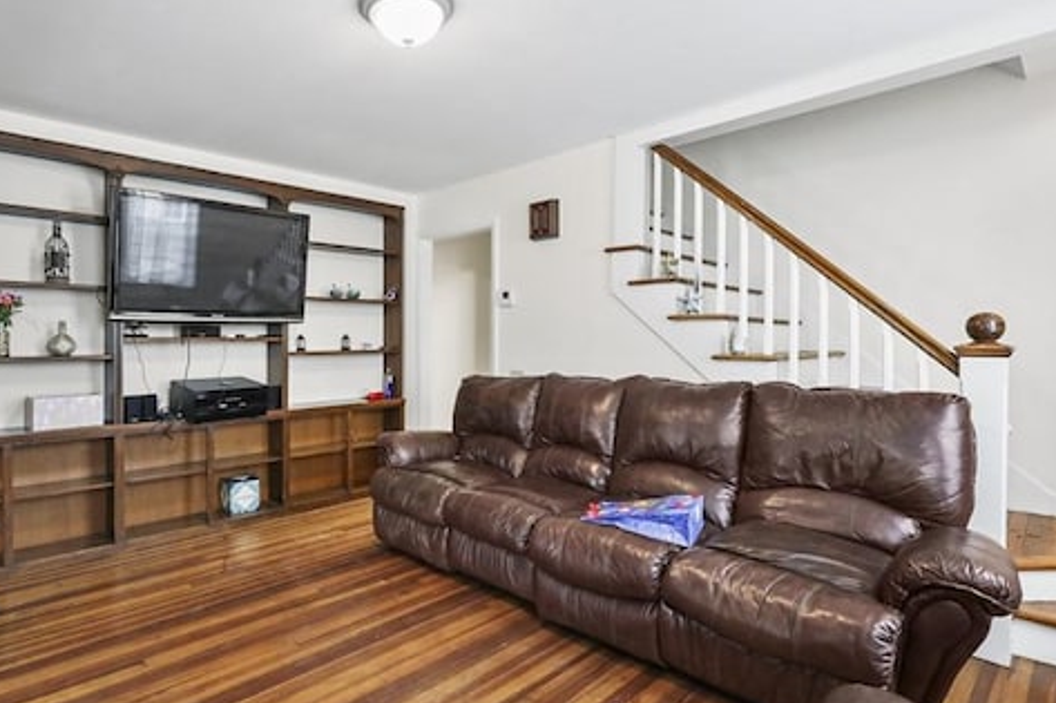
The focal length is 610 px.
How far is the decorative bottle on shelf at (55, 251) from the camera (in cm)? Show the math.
Edge pixels: (57, 221), (57, 282)
Physical size ~ 35.3 cm
Apparent size = 282 - 221 = 61 px
Distance = focal length * physical size / apparent size = 610 * 35.3 / 61 = 353.0 cm
